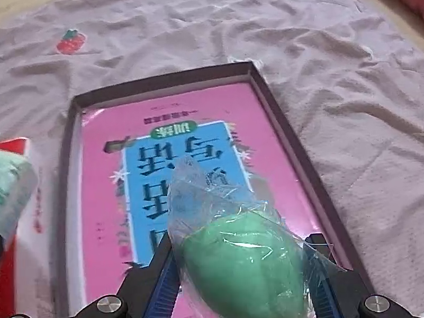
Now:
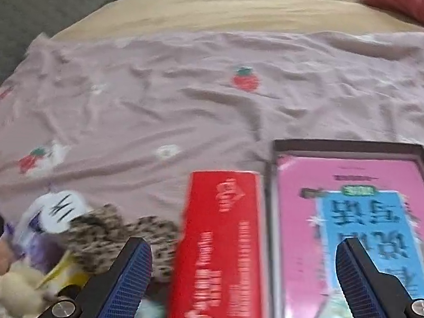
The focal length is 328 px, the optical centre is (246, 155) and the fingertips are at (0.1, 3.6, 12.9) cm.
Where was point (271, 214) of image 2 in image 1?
[67, 179]
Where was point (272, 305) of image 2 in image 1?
[64, 284]
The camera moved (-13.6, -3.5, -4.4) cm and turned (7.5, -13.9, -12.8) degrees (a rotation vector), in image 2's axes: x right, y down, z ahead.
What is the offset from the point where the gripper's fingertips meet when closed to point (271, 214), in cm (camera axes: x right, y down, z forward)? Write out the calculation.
Same point in image 1: (67, 179)
Lens distortion: too large to triangulate
Estimated depth ≈ 37.0 cm
Right of the camera ≈ 2.9 cm
Down from the camera ≈ 6.8 cm
From the fingertips = (right, down, depth) − fingertips = (2.9, 6.8, 37.0) − (0.1, 3.6, 12.9) = (2.8, 3.2, 24.1) cm
Between the fingers? no
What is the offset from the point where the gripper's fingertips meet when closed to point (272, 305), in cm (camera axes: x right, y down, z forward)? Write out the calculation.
Same point in image 1: (64, 284)
Lens distortion: too large to triangulate
Estimated depth ≈ 28.9 cm
Right of the camera ≈ 2.5 cm
Down from the camera ≈ 14.4 cm
From the fingertips = (right, down, depth) − fingertips = (2.5, 14.4, 28.9) − (0.1, 3.6, 12.9) = (2.4, 10.8, 16.0) cm
Between the fingers? no
